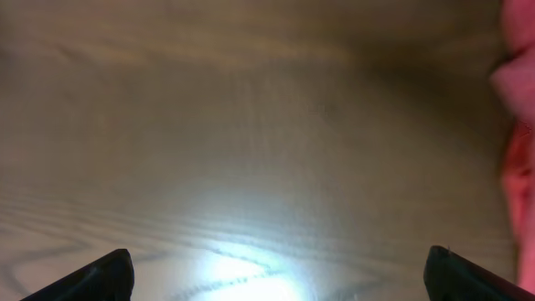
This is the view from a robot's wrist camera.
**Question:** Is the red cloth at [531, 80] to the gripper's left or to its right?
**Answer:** right

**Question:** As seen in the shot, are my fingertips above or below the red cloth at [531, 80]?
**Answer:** below

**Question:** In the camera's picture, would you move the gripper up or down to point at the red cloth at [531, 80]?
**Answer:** up

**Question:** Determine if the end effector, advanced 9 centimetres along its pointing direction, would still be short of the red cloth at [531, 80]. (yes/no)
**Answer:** yes

